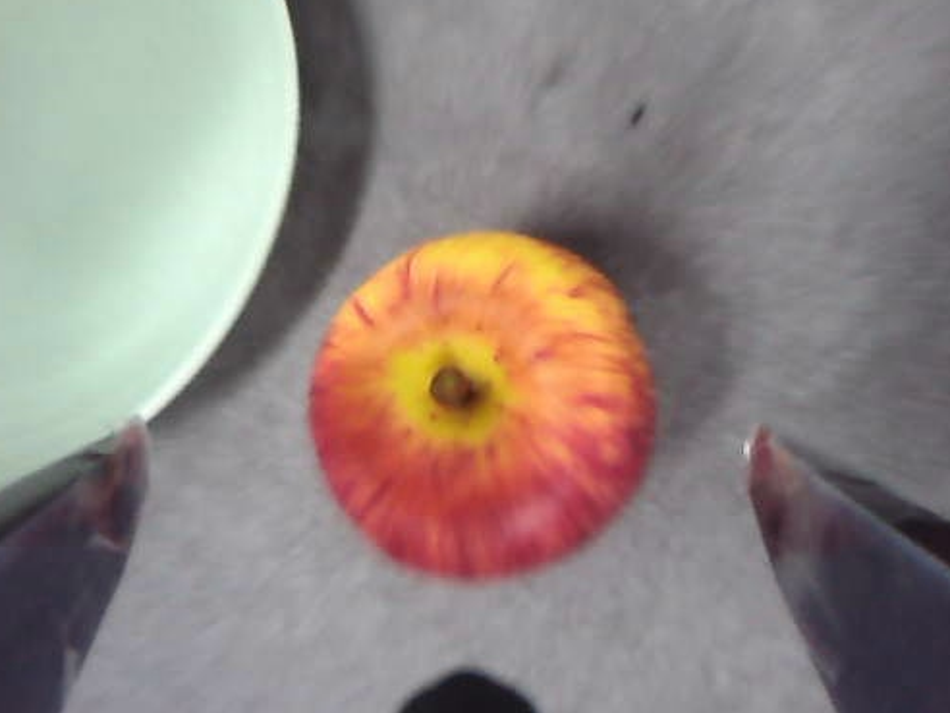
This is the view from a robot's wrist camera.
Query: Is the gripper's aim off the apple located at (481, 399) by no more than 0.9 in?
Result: yes
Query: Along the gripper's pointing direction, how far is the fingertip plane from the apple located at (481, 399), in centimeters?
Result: approximately 2.9 cm
